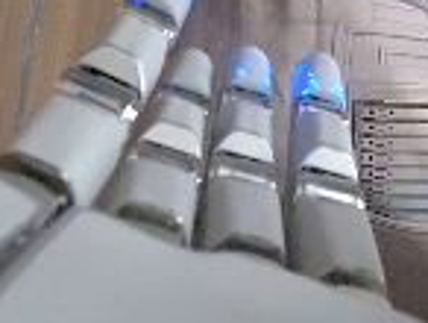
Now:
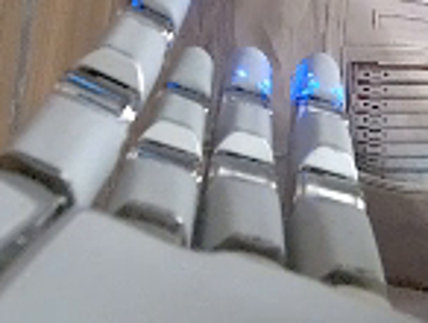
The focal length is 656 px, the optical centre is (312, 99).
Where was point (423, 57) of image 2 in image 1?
out of view
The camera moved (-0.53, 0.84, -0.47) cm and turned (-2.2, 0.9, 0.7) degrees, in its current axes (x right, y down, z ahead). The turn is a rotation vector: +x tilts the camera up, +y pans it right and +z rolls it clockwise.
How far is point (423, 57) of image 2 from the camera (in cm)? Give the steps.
Match in image 1: out of view, so can't triangulate
Depth by eye ~ 62.5 cm
